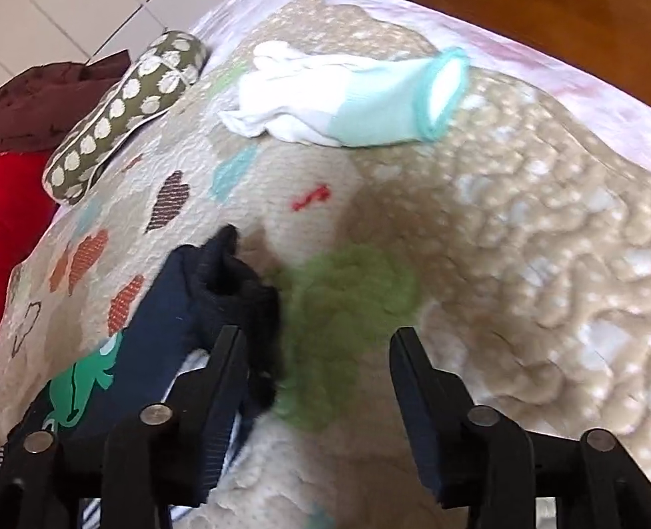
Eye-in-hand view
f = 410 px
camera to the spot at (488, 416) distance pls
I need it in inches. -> 3.0
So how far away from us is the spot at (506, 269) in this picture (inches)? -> 5.7
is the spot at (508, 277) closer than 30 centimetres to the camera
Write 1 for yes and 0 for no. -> 1
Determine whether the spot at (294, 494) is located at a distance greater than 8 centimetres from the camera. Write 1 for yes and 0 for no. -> 1
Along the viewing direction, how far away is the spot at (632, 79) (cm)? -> 70.5
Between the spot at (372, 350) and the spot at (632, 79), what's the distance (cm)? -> 101.9
